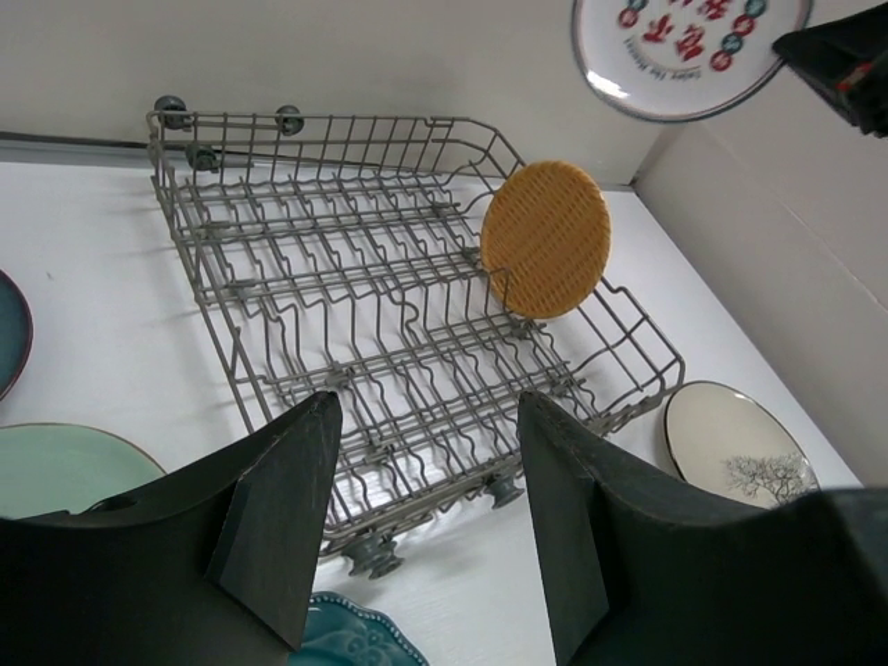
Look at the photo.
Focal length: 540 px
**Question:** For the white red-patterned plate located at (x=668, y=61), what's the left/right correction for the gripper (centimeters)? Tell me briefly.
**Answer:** Should be 19.0 cm to the right.

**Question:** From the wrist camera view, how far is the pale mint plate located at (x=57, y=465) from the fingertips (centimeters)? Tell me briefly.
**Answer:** Roughly 36.3 cm.

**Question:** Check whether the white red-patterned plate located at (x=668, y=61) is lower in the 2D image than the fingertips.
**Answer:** No.

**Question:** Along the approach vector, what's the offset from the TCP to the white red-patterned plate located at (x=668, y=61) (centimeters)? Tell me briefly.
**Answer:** Roughly 37.9 cm.

